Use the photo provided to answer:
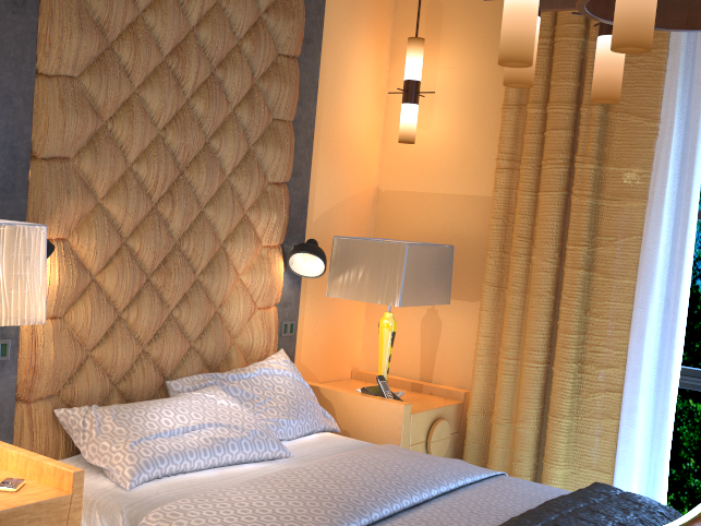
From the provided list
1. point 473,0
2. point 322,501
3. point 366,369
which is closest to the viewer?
point 322,501

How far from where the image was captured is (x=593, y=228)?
4.59 m

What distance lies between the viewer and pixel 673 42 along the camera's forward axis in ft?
14.5

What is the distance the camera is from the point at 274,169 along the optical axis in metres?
4.47

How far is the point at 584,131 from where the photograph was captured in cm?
455

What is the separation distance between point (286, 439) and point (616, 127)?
2.05 metres

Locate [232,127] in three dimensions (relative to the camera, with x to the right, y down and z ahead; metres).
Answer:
(-0.51, -0.59, 4.20)

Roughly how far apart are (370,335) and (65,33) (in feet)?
8.58

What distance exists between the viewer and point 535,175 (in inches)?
185

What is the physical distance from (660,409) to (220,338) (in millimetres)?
2004

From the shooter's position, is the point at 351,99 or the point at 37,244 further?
the point at 351,99

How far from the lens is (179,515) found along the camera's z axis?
3.00 meters

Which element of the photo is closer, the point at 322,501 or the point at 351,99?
the point at 322,501

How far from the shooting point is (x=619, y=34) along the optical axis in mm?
2221

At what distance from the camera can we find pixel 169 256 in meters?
3.96

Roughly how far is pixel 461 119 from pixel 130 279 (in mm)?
2141

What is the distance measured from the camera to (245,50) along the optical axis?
424cm

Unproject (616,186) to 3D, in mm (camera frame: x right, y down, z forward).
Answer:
(1199, -345, 4515)

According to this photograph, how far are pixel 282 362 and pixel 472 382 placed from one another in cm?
101

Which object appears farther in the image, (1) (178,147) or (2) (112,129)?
(1) (178,147)

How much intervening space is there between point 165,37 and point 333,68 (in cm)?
130

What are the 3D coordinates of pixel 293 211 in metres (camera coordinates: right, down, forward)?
(-0.28, -0.25, 4.69)

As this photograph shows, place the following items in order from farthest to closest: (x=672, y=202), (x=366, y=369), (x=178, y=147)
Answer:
1. (x=366, y=369)
2. (x=672, y=202)
3. (x=178, y=147)
